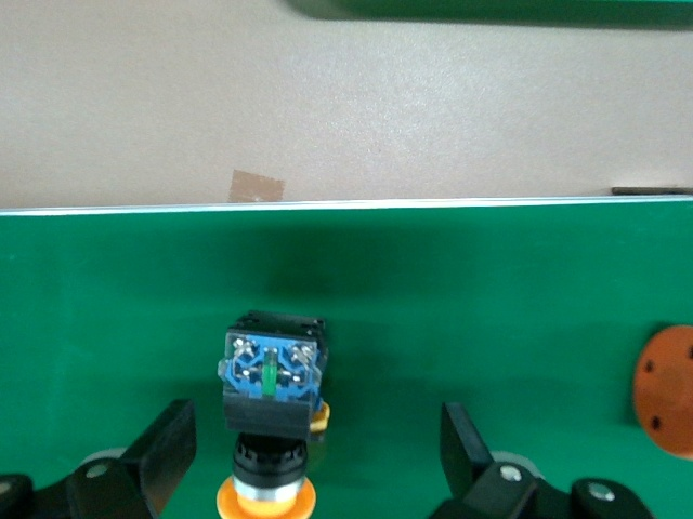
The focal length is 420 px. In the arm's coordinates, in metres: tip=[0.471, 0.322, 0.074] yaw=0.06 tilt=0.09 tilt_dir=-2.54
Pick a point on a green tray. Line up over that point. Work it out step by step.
Green tray: at (511, 308)
Where the gripper would land: (321, 413)
Offset right in the image ≈ 0.075 m
Offset up in the image ≈ 0.040 m
Image right, in the arm's axes = (cos(yaw), sin(yaw)) = (cos(0.06), sin(0.06)) = (0.998, 0.060)
Image up, in the arm's axes = (-sin(yaw), cos(yaw)) = (-0.060, 0.998)
Move = offset right × image right + offset up × image up = 0.075 × (0.998, 0.060) + 0.040 × (-0.060, 0.998) = (0.072, 0.044) m
Target = tip + move = (0.471, 0.322) + (0.072, 0.044) = (0.543, 0.366) m
Distance to move = √(0.072² + 0.044²) = 0.084 m
Lined up before moving (within 0.02 m)? 0.084 ≥ 0.02, so no
